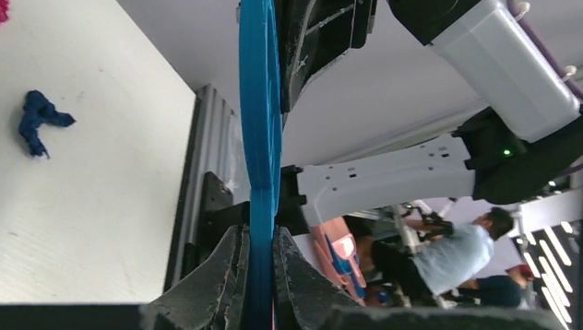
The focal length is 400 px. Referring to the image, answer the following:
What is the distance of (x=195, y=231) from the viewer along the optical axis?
502 mm

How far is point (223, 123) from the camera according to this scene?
72.1cm

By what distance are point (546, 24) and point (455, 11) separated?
501mm

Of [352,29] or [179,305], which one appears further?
[352,29]

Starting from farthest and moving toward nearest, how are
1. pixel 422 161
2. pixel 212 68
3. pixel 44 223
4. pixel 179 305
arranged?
pixel 212 68, pixel 422 161, pixel 44 223, pixel 179 305

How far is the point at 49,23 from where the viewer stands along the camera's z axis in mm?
404

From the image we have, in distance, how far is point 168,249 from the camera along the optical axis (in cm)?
45.9

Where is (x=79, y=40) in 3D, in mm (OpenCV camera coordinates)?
(-237, -141, 442)

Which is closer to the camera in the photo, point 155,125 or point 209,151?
point 155,125

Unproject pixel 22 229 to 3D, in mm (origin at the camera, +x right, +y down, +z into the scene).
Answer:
(-210, 50, 298)

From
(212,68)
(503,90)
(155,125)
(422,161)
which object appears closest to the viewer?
(503,90)

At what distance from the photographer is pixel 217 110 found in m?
0.72

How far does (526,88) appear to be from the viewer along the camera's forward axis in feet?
1.21

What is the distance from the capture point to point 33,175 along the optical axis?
32.4cm

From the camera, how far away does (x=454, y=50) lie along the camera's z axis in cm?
33.3

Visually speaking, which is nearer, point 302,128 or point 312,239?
point 302,128

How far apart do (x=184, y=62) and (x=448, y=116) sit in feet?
1.74

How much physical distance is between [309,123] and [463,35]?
497mm

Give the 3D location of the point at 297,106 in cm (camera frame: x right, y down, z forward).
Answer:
(1.5, -11.2, 77.6)

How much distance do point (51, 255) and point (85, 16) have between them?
0.30m

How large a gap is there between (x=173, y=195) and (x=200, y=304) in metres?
0.45

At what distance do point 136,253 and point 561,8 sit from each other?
28.99 inches

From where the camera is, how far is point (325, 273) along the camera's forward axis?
955 mm
